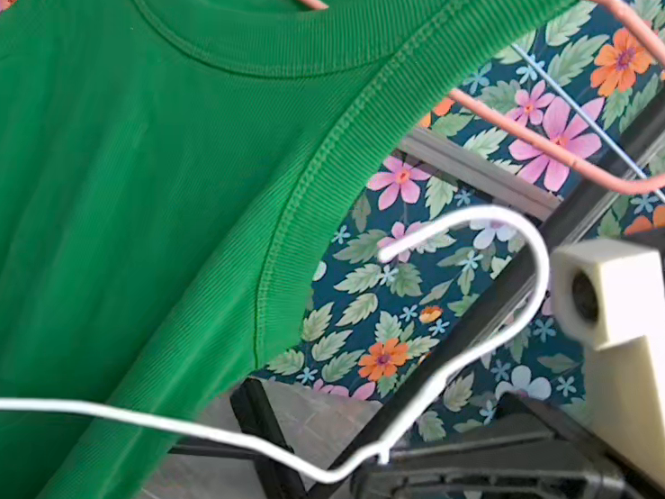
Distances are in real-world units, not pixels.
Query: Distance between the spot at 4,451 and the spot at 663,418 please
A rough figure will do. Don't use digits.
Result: Forty centimetres.
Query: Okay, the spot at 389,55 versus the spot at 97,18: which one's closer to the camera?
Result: The spot at 389,55.
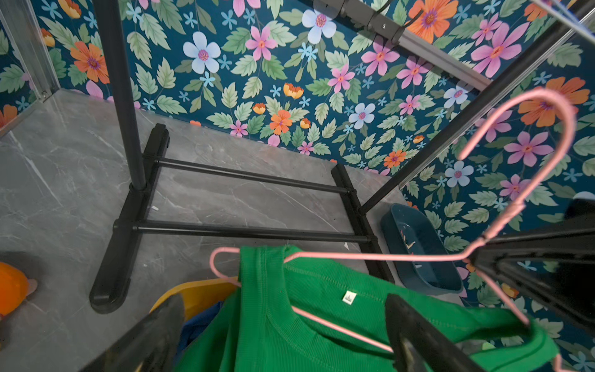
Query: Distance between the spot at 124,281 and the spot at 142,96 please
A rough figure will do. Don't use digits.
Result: Forty-seven centimetres.
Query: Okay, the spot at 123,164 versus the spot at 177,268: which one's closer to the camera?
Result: The spot at 177,268.
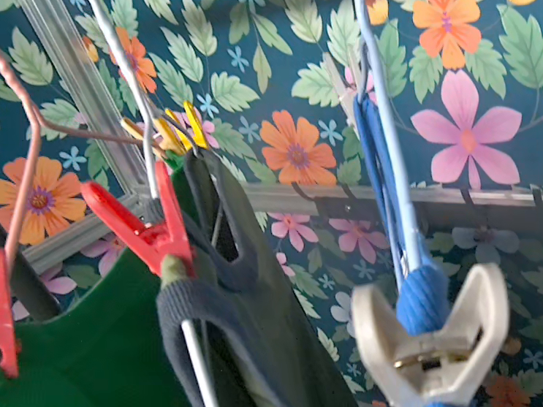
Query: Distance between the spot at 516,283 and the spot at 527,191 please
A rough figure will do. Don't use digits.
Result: Thirteen centimetres.
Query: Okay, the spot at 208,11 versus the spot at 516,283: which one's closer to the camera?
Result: The spot at 516,283.
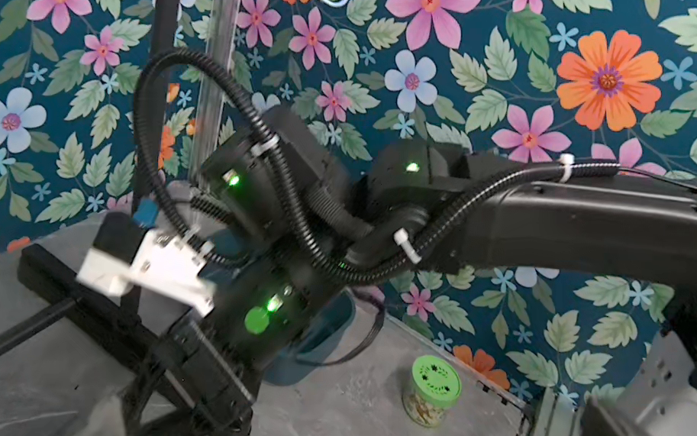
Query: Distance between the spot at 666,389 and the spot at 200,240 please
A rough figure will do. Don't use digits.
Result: Thirty-three centimetres.
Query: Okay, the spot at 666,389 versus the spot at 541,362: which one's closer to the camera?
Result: The spot at 666,389.
